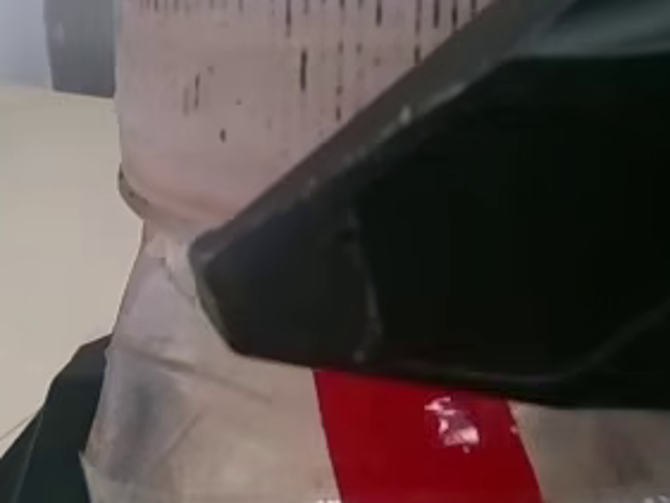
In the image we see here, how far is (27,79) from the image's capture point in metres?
0.873

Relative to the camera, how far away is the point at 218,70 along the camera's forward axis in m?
0.062

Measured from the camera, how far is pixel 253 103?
61mm

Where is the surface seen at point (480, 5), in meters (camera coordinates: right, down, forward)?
(0.009, -0.015, 0.059)

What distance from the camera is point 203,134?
0.063m

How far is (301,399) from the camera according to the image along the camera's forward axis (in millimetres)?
63

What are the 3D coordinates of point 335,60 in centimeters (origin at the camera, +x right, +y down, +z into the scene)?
(0.0, -1.2, 6.0)

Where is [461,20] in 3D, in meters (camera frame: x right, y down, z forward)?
(0.008, -0.014, 0.059)

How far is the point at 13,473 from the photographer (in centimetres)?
6.8

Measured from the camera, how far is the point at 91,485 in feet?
0.215

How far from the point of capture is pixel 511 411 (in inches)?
2.47

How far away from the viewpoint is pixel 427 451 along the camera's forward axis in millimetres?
60
